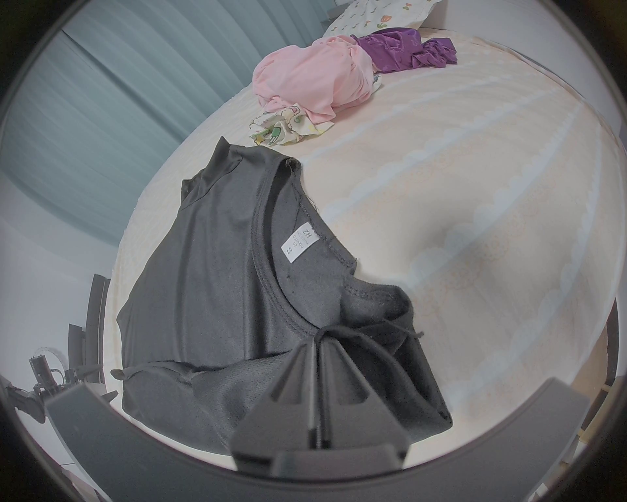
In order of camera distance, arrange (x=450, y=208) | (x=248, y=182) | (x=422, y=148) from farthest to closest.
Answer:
(x=248, y=182) > (x=422, y=148) > (x=450, y=208)

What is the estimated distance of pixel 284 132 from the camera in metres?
0.178

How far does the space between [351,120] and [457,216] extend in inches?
6.75

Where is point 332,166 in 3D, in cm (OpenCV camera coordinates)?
(2.0, -8.4, 15.7)

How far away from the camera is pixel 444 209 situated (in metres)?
0.100

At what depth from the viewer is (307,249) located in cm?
13.4

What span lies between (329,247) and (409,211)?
6.5 cm

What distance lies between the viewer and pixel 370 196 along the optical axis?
5.07 inches

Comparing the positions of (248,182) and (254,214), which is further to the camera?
(248,182)

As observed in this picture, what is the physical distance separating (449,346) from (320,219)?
0.127 meters

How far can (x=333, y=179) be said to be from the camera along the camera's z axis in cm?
15.0

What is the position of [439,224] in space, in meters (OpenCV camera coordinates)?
(0.086, -0.019, 0.099)

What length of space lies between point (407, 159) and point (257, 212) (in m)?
0.146

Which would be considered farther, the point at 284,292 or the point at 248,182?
the point at 248,182

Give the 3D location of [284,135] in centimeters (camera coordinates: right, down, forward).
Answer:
(-3.7, -15.3, 19.5)

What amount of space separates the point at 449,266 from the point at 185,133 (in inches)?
69.60

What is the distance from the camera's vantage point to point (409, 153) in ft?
0.418

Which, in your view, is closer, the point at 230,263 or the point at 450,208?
the point at 450,208

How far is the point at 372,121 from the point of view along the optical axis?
162 mm

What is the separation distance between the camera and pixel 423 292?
9.0cm

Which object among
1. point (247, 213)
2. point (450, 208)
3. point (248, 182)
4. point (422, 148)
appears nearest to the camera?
point (450, 208)

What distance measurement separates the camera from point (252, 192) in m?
0.178

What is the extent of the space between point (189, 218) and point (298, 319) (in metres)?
0.245
